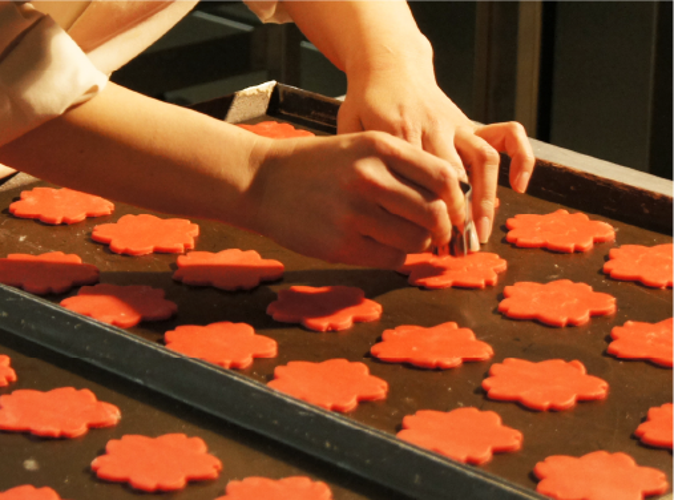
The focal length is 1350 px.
more distant: point 479,359 or the flower-shaped cookie dough at pixel 156,462	Point 479,359
Euclidean point 238,165–the flower-shaped cookie dough at pixel 156,462	20.6 centimetres
point 584,335 to point 29,390 straight line	34.6 centimetres
depth at point 29,390	77.2 centimetres
point 238,165 z-depth	83.1 centimetres
estimated depth of point 584,335	86.0 centimetres
